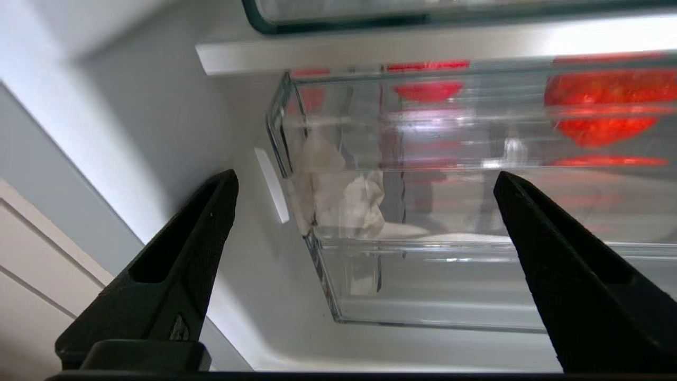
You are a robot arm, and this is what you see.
Q: Would pixel <517, 335> be more than 8 cm from the camera in this shot? Yes or no?
A: yes
Q: Please compute the straight-line distance between pixel <250, 222> and pixel <517, 335>. Use cm. Just the number.
A: 16.3
Q: camera to pixel <431, 315> distance pls
Use cm. Just the number.
A: 20.9
Q: Is the distance from the camera to pixel <188, 174> smaller than the distance from the camera to pixel <249, 303>? Yes or no?
A: yes
